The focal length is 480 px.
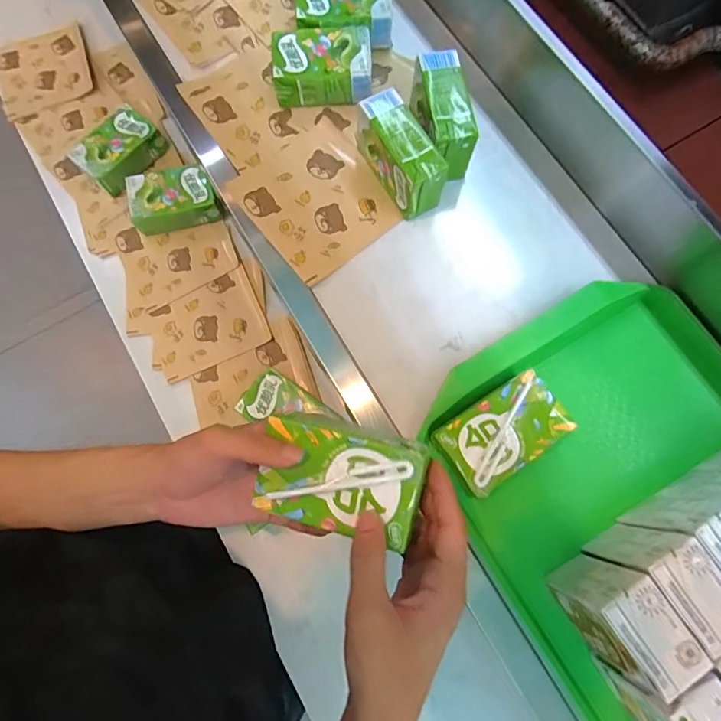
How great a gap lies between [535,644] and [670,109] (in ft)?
5.05

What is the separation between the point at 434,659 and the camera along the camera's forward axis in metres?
0.27

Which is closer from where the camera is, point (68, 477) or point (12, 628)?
point (12, 628)

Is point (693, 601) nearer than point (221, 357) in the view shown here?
Yes

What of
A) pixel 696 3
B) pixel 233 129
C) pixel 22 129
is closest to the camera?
pixel 233 129

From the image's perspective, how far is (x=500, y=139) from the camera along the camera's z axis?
1.750 feet

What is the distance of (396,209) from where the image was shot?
0.51 metres

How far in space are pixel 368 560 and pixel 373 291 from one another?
28.4 centimetres

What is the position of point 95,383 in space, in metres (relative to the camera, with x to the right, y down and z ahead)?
(-0.829, 0.073, 1.498)

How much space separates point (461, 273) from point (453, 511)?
0.901 ft

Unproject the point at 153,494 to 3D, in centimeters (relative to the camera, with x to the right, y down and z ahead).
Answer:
(-14.2, 9.2, 32.9)

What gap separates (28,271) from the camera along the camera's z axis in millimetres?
1473

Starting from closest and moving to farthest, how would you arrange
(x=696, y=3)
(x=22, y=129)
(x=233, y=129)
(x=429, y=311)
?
(x=429, y=311) → (x=233, y=129) → (x=22, y=129) → (x=696, y=3)

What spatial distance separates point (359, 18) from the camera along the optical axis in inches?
20.86

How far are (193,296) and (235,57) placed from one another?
0.29 m

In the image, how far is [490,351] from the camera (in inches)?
17.22

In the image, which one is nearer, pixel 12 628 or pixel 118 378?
pixel 12 628

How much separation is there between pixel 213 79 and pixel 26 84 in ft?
1.23

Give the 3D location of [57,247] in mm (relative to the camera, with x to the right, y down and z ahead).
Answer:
(-913, -341, 1446)

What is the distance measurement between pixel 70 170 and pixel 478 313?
60.7 centimetres

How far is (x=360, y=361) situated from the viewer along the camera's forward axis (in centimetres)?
48.2

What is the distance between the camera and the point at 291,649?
0.51 meters

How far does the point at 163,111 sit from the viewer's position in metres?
0.68
